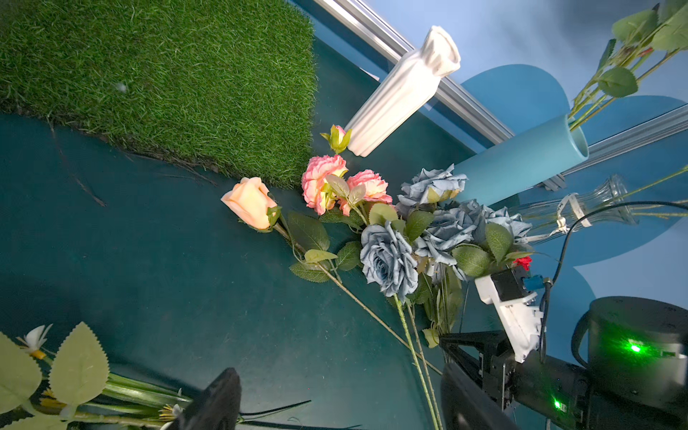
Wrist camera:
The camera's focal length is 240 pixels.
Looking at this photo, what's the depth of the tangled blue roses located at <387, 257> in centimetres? Around 28.5cm.
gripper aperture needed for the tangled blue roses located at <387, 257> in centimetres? Around 6.0cm.
